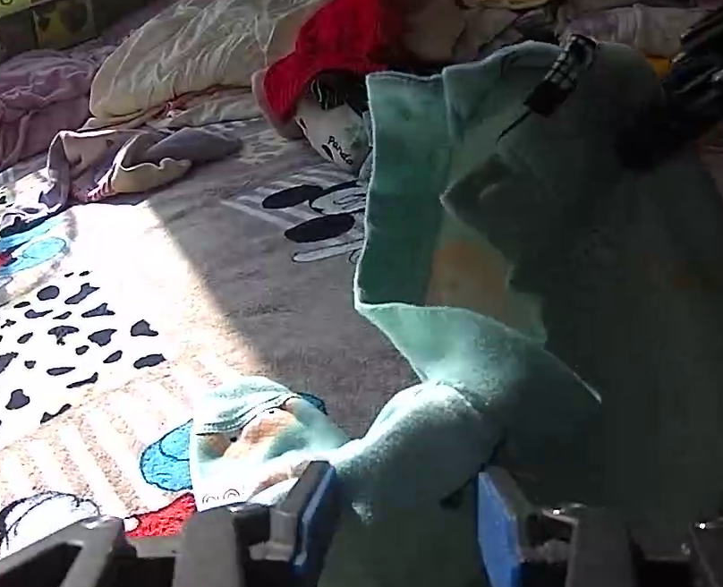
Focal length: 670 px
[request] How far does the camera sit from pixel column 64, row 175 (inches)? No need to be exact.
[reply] 36 inches
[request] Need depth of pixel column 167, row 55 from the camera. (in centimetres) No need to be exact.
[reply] 116 centimetres
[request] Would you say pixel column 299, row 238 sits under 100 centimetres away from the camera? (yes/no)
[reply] yes
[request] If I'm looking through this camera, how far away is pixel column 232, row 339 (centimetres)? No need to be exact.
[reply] 50 centimetres
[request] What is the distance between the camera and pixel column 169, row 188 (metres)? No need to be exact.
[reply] 0.85 metres
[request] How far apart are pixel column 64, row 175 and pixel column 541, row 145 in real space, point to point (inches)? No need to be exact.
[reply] 35 inches
